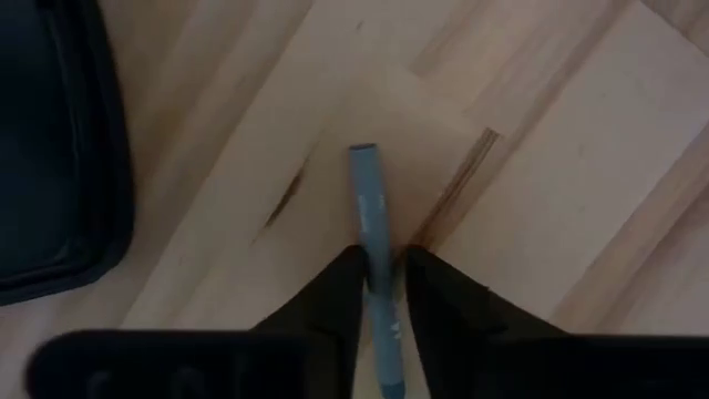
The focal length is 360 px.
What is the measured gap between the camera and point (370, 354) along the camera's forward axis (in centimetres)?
10.4

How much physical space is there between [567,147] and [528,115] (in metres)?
0.014

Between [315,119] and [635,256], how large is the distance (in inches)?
3.80

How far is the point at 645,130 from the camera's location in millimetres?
92

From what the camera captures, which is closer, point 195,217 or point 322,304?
point 322,304

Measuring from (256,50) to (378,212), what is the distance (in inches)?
1.92

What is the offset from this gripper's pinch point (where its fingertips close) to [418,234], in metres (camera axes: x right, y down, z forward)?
(0.006, -0.011, -0.014)

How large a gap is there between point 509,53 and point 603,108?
29mm

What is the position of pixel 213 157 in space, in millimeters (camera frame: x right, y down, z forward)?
(-36, -11, 89)

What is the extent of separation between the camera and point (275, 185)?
0.091 metres

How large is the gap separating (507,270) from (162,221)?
9.4 cm

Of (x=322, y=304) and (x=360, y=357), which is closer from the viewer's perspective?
(x=322, y=304)

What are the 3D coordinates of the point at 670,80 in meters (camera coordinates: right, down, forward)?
(0.079, -0.031, 0.089)

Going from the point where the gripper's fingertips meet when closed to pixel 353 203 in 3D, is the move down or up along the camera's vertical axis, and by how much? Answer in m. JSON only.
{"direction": "up", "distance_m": 0.019}

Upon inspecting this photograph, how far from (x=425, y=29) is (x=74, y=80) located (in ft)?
0.265

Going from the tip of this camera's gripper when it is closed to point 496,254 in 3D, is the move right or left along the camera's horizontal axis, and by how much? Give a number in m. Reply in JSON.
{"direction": "right", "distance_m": 0.028}

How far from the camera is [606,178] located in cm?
9.5

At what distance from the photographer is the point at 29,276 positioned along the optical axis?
8.3 cm

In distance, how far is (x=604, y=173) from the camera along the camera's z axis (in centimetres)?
9.4

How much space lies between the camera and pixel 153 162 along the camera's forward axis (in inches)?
3.49

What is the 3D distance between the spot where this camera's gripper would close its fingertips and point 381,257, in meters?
0.015

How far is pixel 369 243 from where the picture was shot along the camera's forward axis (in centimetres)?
9.5

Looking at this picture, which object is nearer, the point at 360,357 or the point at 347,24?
the point at 347,24

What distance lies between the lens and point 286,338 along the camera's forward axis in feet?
0.115

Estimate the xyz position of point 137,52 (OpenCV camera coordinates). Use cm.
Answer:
(-5.1, -3.5, 8.3)
